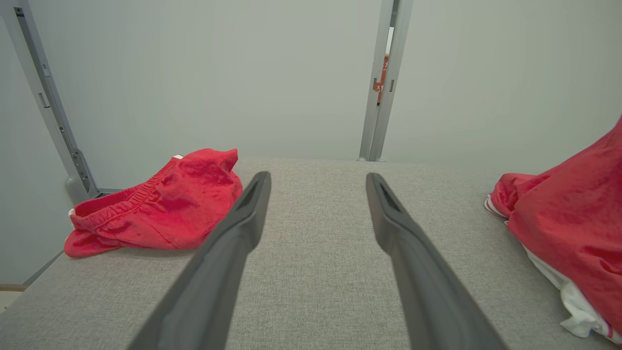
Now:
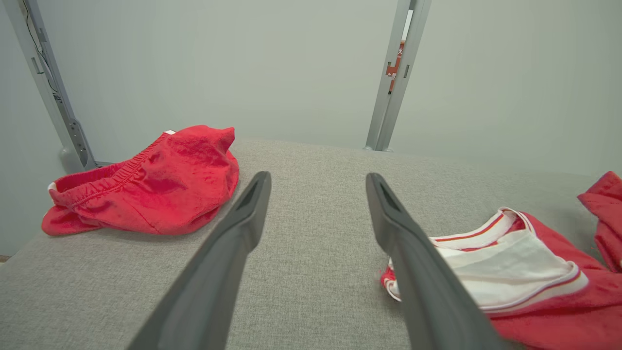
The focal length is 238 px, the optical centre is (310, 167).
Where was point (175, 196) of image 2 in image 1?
[188, 213]
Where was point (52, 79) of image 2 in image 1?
[55, 112]
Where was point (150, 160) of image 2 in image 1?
[163, 183]
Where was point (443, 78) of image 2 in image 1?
[426, 89]
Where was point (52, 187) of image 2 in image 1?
[72, 213]
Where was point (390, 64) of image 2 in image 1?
[376, 79]
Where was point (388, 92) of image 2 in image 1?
[377, 104]
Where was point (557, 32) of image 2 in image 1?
[528, 40]
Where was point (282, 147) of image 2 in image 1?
[280, 163]
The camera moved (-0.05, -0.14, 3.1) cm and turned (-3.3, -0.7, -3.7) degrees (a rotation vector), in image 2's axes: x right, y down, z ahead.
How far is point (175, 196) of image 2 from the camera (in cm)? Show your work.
In image 1: (188, 213)
Lens distortion: small
Corrected for the turn = (188, 213) rotated by (3.3, 0.7, 3.7) degrees = (190, 191)
Parallax in x = 190 - 175 = 15 px
Pixels from centre = 190 - 310 = -120 px
Depth = (focal length × move right - pixels from centre × move ahead) / parallax = (238 × (-0.05) - (-120) × 3.1) / 15 = (-11.9 - (-372)) / 15 = 360.1 / 15 = 24.0 cm
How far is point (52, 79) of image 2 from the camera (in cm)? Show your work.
In image 1: (55, 112)
Lens distortion: too large to triangulate
Depth ≈ 66.5 cm
